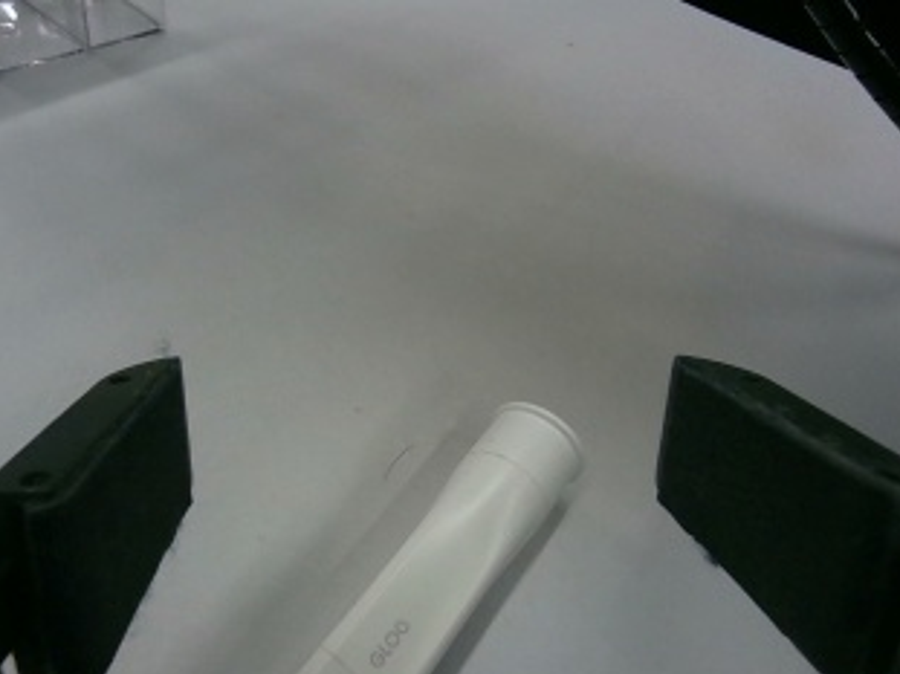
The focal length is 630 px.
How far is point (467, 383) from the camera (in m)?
0.192
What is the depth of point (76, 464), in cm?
6.7
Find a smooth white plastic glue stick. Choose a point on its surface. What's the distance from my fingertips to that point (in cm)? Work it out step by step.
Where the fingertips would meet: pixel (429, 389), depth ≈ 11.4 cm
Smooth white plastic glue stick: pixel (383, 649), depth ≈ 12.0 cm
Forward = object depth − fingertip depth = 12.0 − 11.4 = 0.6 cm
Right of the fingertips ≈ -0.8 cm
Down from the fingertips ≈ 5.0 cm
Straight-line distance = √(forward² + right² + down²) = √(0.6² + (-0.8)² + 5.0²) = 5.1 cm
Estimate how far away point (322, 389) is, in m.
0.181
